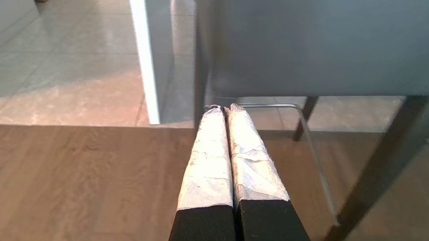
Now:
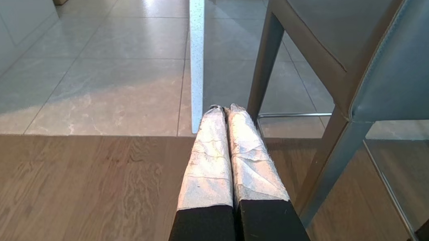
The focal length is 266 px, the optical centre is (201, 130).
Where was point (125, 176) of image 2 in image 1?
[79, 163]
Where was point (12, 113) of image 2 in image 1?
out of view
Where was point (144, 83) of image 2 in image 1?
[112, 76]
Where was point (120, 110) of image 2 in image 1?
[84, 102]
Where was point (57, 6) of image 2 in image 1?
[38, 3]
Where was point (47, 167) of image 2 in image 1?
[5, 154]
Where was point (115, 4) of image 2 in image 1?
[97, 1]
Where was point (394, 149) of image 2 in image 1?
[346, 141]
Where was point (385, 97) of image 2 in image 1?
[231, 72]
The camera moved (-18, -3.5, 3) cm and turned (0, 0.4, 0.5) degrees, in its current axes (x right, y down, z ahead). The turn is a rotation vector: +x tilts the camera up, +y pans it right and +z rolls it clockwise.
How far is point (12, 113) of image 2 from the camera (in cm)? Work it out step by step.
In image 1: out of view, so can't triangulate
Estimated depth ≈ 109.2 cm
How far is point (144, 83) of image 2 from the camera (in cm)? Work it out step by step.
In image 1: (112, 76)
Lens distortion: small
With the camera's turn undone = (112, 76) rotated by (0, -0.4, -0.5) degrees = (109, 77)
Parallax in x = 109 − 144 = -35 px
Pixels from centre = 109 − 201 = -92 px
Depth = (focal length × move right − pixels from centre × move ahead) / parallax = (266 × (-18) − (-92) × 3) / (-35) = (-4788 − (-276)) / (-35) = -4512 / (-35) = 128.9 cm
